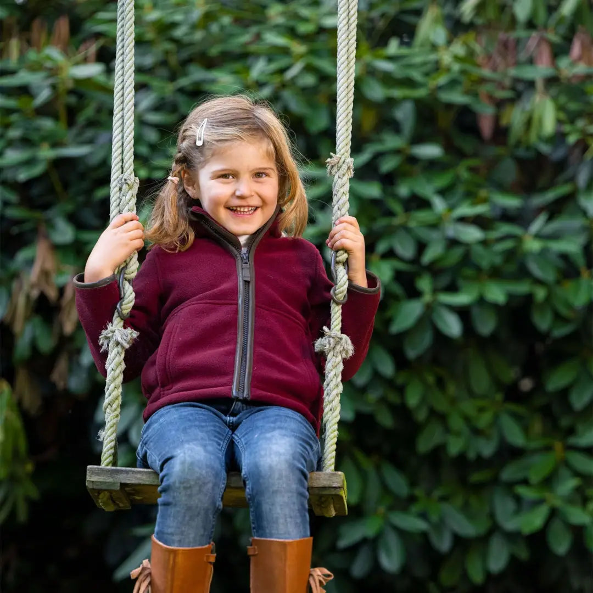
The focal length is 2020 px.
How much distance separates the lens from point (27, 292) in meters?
6.83

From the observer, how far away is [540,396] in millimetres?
7289

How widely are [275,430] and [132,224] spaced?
23.9 inches

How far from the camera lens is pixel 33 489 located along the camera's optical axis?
23.2 feet

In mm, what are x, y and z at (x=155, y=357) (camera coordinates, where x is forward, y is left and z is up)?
(4148, 289, -126)

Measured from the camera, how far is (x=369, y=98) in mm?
6781

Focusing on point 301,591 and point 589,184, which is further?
point 589,184

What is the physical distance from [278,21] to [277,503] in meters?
3.68

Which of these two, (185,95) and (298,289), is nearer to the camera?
(298,289)

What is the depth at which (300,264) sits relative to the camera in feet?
14.4

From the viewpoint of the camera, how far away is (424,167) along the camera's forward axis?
7.07m

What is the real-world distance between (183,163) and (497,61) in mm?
3230

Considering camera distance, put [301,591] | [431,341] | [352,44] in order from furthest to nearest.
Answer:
1. [431,341]
2. [352,44]
3. [301,591]

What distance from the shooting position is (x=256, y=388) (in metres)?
3.98

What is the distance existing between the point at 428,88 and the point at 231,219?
2.86 metres

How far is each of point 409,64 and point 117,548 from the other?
2.06 m

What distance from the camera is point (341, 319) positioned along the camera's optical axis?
14.0ft

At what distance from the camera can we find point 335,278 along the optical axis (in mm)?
4195

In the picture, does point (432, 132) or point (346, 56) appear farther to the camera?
point (432, 132)

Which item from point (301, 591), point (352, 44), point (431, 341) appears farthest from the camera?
point (431, 341)

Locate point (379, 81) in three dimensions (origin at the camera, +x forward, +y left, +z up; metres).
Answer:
(7.00, -0.29, 0.74)

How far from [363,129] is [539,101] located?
623mm

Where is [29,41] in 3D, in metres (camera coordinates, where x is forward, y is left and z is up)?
(7.75, 1.02, 0.98)
